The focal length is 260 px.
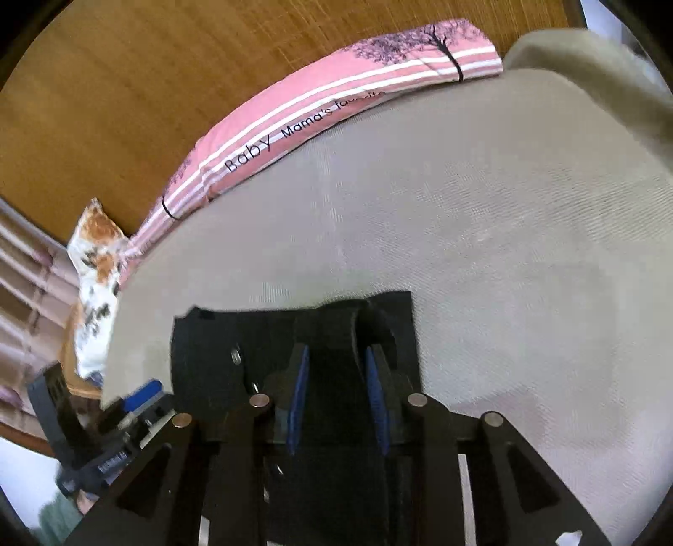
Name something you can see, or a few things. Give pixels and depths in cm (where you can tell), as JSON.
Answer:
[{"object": "floral pillow", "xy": [97, 269]}, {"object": "pants", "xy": [210, 336], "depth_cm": 23.3}]

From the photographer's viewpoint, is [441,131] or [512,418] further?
[441,131]

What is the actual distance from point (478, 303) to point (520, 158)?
0.163 meters

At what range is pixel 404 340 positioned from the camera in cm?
17.3

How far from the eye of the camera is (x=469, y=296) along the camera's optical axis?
169 mm

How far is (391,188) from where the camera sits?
246 millimetres

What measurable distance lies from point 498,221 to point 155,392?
38.6 centimetres

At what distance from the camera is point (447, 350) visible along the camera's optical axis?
0.161 metres

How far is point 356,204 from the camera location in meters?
0.260

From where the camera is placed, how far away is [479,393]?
138 millimetres

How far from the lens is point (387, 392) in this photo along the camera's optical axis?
0.084m

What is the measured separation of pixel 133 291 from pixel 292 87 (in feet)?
1.998

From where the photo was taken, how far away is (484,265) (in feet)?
0.563

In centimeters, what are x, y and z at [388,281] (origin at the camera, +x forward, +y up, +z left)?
(20.6, 0.3, -4.3)

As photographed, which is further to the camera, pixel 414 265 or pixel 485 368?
pixel 414 265

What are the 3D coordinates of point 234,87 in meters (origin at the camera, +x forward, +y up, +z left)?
(0.396, 0.416, 0.212)

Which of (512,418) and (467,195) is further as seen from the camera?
(467,195)

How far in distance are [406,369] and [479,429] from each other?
0.099 metres
